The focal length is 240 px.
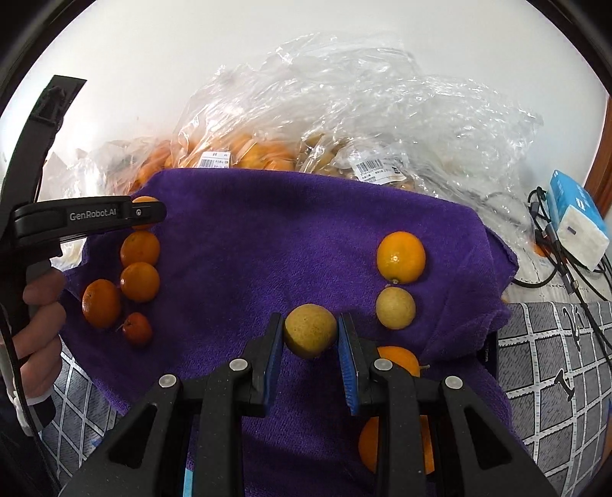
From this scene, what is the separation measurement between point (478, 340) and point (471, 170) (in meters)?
0.204

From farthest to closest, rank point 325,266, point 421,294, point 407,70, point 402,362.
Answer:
point 407,70, point 325,266, point 421,294, point 402,362

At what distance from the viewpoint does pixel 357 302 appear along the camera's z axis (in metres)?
0.144

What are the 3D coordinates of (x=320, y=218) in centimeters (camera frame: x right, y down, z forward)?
(0.8, -3.4, 18.9)

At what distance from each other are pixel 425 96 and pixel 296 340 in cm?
24.3

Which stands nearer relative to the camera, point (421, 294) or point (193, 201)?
point (421, 294)

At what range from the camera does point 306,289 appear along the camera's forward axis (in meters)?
0.152

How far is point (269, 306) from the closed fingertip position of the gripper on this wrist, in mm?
33

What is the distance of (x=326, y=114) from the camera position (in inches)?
8.86

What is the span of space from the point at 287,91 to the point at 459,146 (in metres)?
0.202

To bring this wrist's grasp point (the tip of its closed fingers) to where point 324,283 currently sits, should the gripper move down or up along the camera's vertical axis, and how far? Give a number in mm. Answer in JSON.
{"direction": "up", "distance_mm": 21}

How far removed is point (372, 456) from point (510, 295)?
15.9cm

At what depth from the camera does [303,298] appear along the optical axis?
14.8 cm

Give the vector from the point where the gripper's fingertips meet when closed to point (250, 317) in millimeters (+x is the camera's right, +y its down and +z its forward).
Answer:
(-39, 0, 13)

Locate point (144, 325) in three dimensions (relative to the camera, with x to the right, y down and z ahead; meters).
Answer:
(-0.113, 0.045, 0.127)

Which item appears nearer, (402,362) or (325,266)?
(402,362)

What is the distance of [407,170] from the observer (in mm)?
186

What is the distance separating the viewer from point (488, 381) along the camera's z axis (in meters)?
0.079

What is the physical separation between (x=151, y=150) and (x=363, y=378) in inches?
14.12

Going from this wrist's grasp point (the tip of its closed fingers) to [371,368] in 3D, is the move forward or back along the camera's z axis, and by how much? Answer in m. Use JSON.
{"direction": "back", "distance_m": 0.054}

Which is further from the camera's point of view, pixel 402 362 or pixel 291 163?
pixel 291 163

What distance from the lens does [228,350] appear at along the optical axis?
12.9 centimetres

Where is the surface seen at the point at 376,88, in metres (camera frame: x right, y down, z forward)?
(0.072, -0.187, 0.200)

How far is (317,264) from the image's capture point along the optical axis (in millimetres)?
165

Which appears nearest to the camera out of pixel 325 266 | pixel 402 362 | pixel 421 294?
pixel 402 362

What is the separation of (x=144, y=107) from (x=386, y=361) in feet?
1.625

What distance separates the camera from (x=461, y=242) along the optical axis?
146mm
